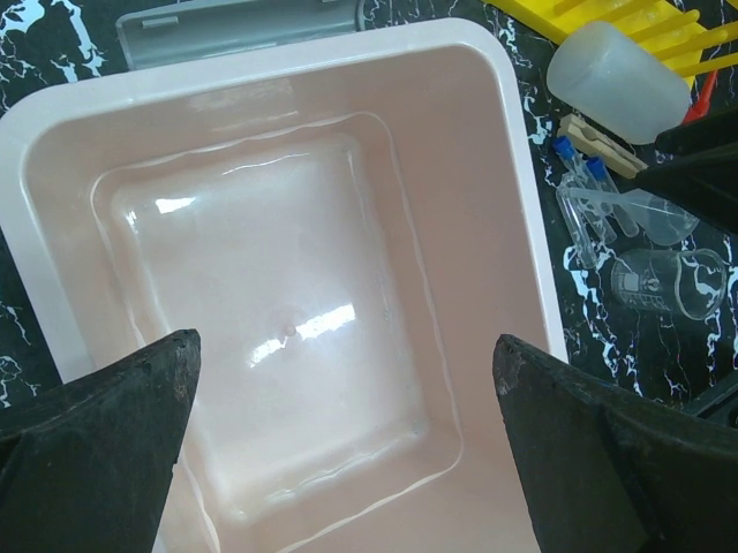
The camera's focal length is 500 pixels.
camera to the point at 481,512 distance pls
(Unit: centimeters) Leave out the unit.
31.7
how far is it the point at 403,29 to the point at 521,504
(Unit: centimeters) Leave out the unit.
27.2
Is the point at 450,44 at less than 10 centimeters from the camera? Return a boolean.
false
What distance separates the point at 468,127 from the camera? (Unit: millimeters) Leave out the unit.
250
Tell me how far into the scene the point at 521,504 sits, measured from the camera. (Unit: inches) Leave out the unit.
12.0
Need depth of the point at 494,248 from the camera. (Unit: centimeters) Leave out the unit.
26.5
